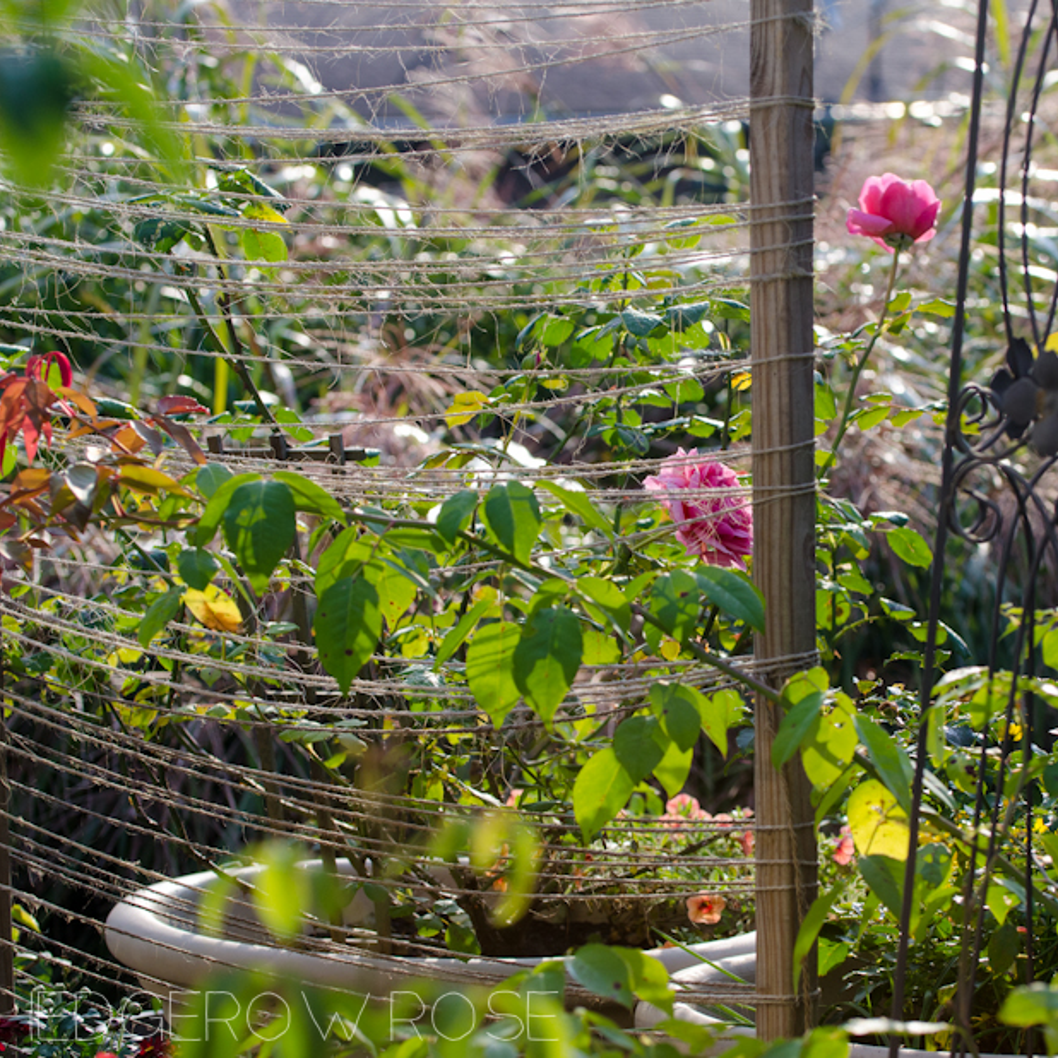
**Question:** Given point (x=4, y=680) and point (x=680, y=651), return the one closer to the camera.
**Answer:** point (x=680, y=651)

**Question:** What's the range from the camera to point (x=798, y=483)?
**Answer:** 98.5 cm

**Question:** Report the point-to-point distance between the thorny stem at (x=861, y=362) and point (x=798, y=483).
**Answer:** 14.6 cm

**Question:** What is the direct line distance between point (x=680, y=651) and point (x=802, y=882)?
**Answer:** 16.4 cm

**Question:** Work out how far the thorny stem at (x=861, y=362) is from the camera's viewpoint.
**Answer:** 109.3 cm

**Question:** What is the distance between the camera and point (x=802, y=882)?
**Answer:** 99.7 cm

